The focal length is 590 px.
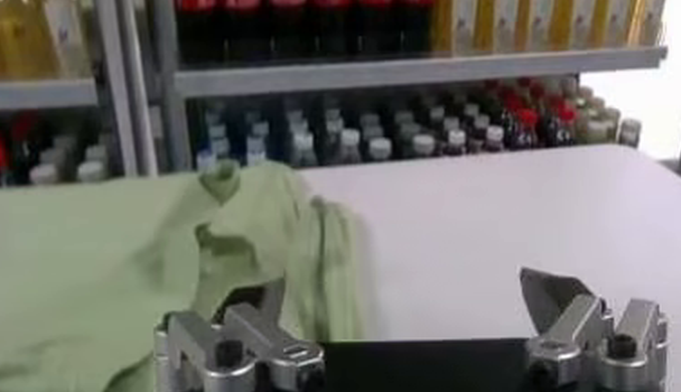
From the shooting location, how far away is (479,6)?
0.993 metres

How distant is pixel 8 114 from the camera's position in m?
1.126

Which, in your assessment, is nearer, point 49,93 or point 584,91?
point 49,93

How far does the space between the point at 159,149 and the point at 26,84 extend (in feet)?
0.705

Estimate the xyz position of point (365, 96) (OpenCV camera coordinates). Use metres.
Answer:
(0.056, -0.212, 1.250)

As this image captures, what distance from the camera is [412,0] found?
97.2 centimetres

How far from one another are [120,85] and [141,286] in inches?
22.27

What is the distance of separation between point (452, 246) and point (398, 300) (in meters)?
0.066

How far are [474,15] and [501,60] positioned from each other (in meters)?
0.093

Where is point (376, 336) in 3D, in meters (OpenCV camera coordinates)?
(0.019, 0.071, 0.304)

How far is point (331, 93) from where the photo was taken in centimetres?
124.1

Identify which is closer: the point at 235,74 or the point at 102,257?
the point at 102,257

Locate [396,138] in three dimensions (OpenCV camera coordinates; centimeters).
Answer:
(11.1, -11.4, 114.3)

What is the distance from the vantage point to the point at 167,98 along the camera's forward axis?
932 millimetres

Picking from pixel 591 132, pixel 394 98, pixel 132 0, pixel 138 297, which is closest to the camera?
pixel 138 297

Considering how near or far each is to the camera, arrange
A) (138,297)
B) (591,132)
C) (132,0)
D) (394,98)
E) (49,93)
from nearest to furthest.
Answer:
1. (138,297)
2. (132,0)
3. (49,93)
4. (591,132)
5. (394,98)

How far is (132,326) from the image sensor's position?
318 millimetres

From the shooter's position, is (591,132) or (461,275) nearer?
(461,275)

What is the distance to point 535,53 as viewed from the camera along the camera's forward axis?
1025 mm

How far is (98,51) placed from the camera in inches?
32.74

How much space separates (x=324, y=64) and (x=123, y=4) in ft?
1.050

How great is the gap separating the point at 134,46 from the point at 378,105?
56.6 centimetres

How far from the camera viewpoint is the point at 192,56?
0.966 meters
